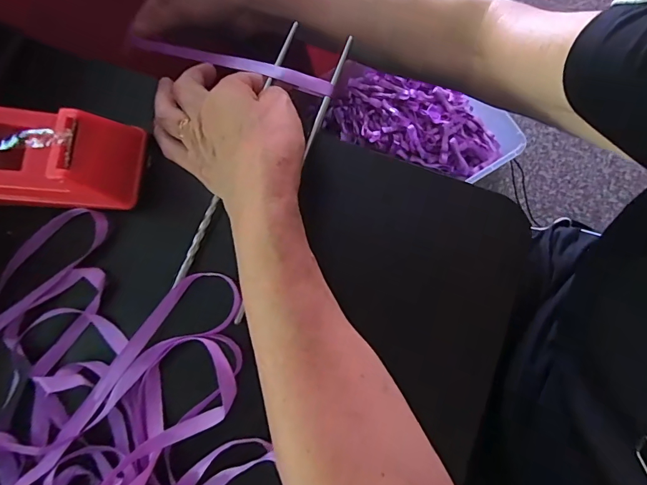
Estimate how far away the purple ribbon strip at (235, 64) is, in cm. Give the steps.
Opposite edges: (131, 36), (332, 89)
Real size ~ 17.5 cm
Apparent size = sqrt((332 - 131)**2 + (89 - 36)**2) = 208 px
Focal length ~ 400 px
Distance from the camera = focal length * real size / apparent size = 400 * 17.5 / 208 = 33.7 cm
